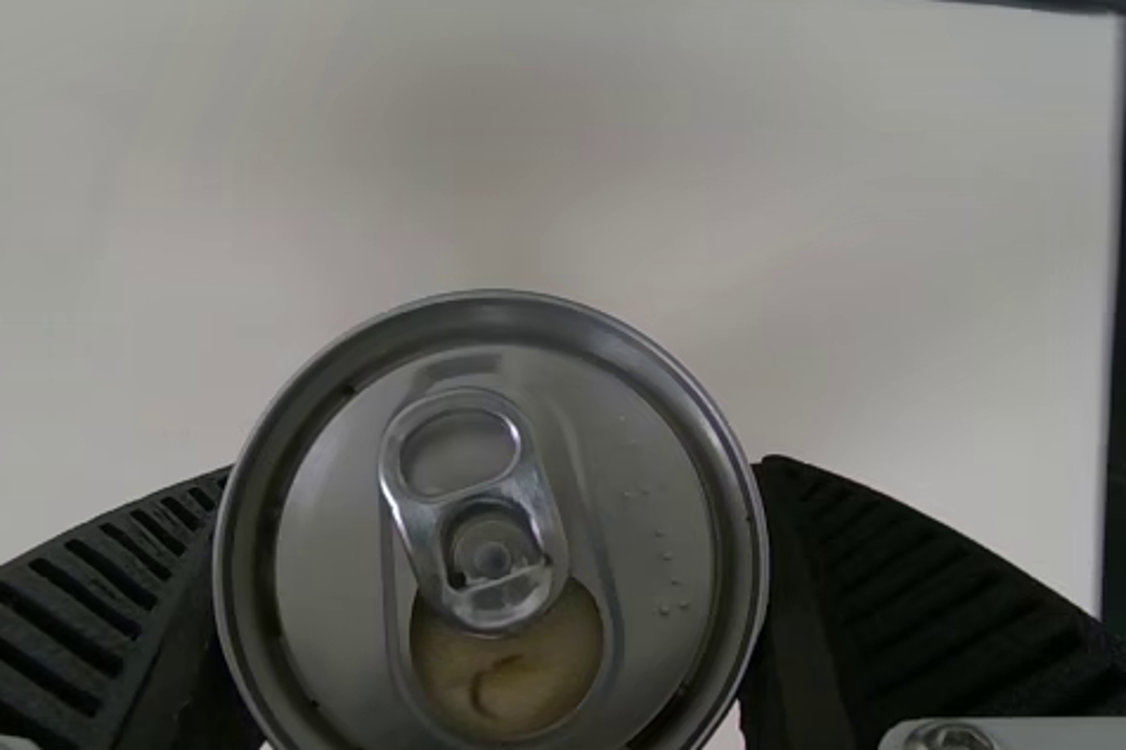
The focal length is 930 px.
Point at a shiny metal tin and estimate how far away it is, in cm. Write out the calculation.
Location: (620, 472)
Edge pixels: (216, 571), (765, 571)
Span in pixels = 765 − 216 = 549 px
Physical span ≈ 5.4 cm
Depth = focal length × physical span ÷ span in pixels = 930 × 5.4 ÷ 549 = 9.1 cm
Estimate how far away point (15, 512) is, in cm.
30.9
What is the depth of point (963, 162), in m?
0.31
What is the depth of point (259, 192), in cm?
31.9
